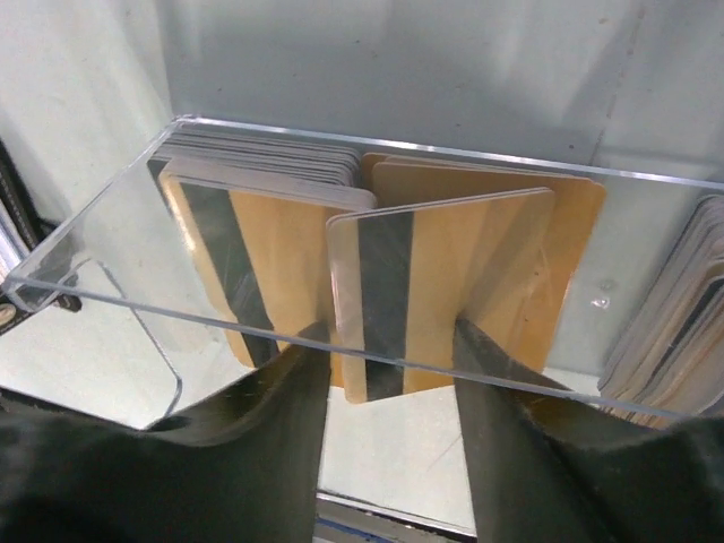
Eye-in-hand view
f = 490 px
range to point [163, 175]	12 cm
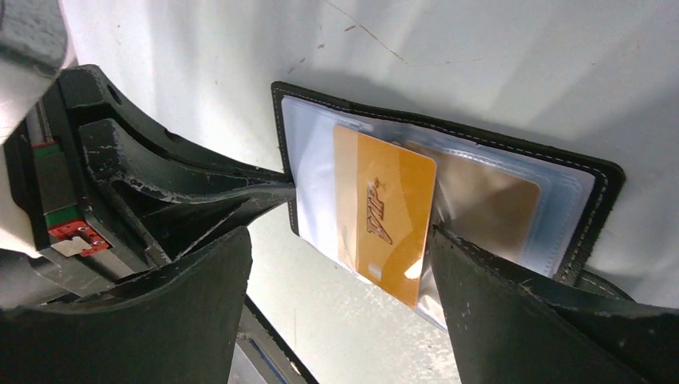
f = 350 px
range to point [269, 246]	28 cm
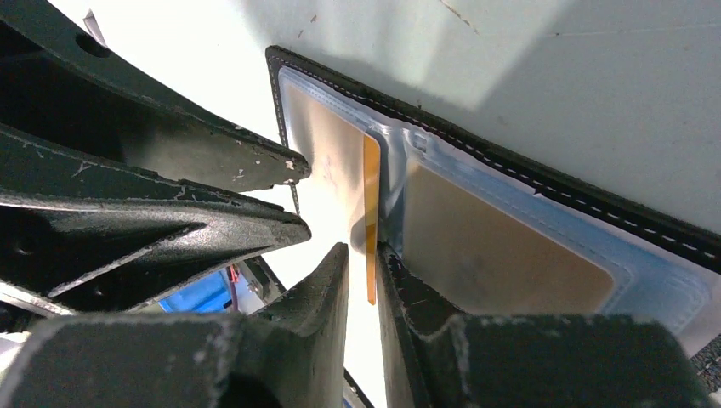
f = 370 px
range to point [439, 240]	11 cm
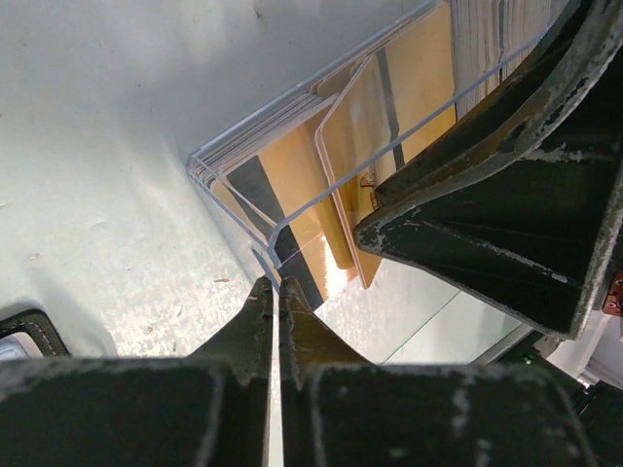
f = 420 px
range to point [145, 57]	13 cm
